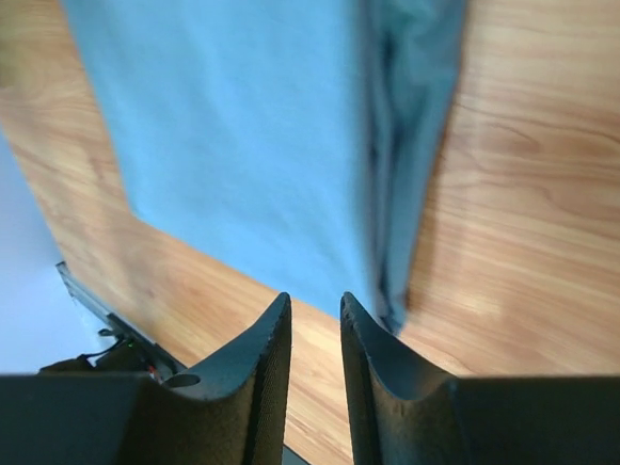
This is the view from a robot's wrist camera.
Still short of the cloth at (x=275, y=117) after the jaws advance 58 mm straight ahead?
Yes.
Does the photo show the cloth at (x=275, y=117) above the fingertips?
Yes.
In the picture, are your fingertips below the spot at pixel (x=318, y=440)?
No.
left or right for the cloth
Left.
